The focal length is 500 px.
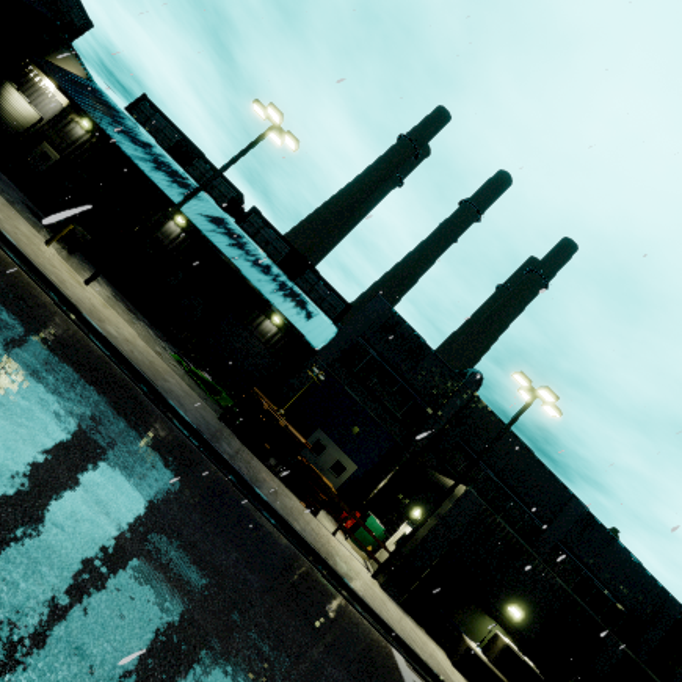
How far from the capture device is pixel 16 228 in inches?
668

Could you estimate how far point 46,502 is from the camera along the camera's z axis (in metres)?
5.98

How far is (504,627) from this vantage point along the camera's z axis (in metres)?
19.5

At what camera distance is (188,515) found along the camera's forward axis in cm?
945

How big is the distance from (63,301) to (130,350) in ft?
8.10

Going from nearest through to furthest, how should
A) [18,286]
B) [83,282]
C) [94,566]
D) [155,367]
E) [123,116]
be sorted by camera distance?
1. [94,566]
2. [18,286]
3. [155,367]
4. [83,282]
5. [123,116]

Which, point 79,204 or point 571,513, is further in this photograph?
point 571,513

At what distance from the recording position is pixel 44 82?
32059 mm

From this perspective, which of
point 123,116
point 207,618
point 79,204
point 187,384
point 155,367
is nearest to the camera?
point 207,618

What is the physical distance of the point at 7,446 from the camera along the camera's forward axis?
6278mm

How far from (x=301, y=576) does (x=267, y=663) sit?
531cm

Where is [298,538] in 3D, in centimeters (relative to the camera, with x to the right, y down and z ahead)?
(-118, 563, 1455)

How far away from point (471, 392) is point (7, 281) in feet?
71.0

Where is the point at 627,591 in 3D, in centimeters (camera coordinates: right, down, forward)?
(1634, 1422, 2819)

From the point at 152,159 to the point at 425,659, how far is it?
3078 centimetres

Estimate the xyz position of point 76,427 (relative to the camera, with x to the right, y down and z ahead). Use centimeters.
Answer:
(-433, 140, 846)

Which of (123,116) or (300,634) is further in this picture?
(123,116)

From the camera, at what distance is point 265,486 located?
16.3m

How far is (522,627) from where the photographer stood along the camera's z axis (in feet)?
63.9

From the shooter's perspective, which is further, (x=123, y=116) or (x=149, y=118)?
(x=149, y=118)

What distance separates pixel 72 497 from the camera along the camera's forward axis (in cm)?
656

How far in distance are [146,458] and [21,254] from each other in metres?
8.39

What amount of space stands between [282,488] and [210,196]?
26.7 meters
